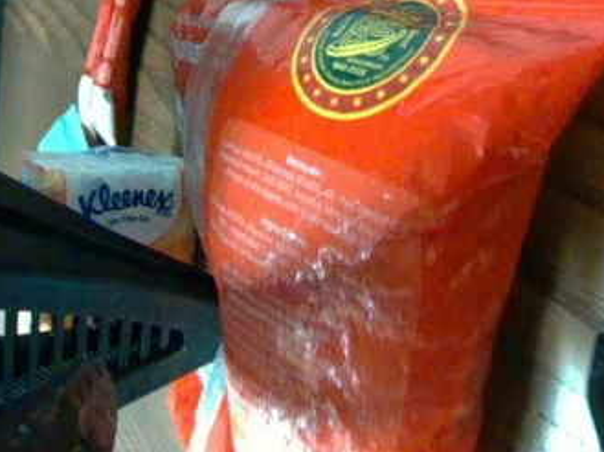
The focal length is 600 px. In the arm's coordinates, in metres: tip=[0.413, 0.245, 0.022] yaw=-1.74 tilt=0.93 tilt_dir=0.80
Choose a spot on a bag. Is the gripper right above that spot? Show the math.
Bag: at (404, 26)
Where the gripper would land: (341, 397)
Error right in the image ≈ 0.011 m
Error up in the image ≈ 0.058 m
Image right, in the arm's axes = (cos(yaw), sin(yaw)) = (cos(-1.74), sin(-1.74)) = (-0.168, -0.986)
Image up, in the arm's axes = (-sin(yaw), cos(yaw)) = (0.986, -0.168)
Move = error right * image right + error up * image up = 0.011 * (-0.168, -0.986) + 0.058 * (0.986, -0.168) = (0.055, -0.021) m
Target = tip + move = (0.413, 0.245) + (0.055, -0.021) = (0.468, 0.224) m
Length of the move = sqrt(0.055^2 + (-0.021)^2) = 0.059 m
Lined up (within 0.02 m)? 0.059 >= 0.02, so no
